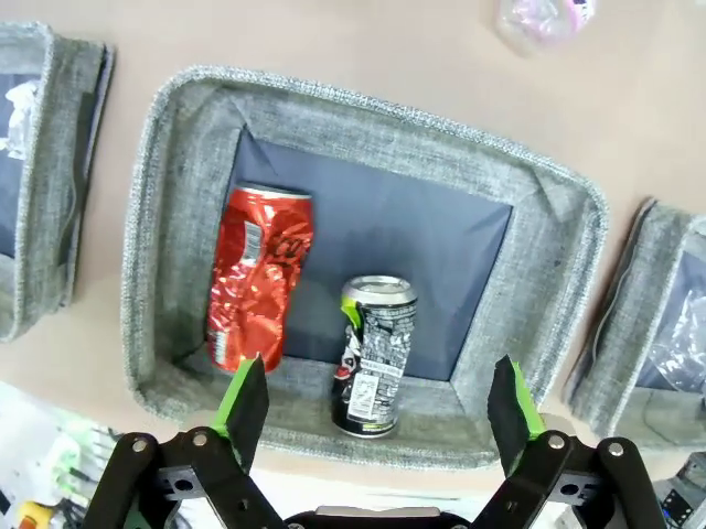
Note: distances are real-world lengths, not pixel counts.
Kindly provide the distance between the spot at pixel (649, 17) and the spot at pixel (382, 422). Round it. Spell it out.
forty-four centimetres
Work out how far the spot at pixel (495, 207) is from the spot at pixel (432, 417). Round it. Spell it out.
eighteen centimetres
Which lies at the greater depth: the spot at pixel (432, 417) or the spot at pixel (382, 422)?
the spot at pixel (432, 417)
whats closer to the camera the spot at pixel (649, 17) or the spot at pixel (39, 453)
the spot at pixel (649, 17)
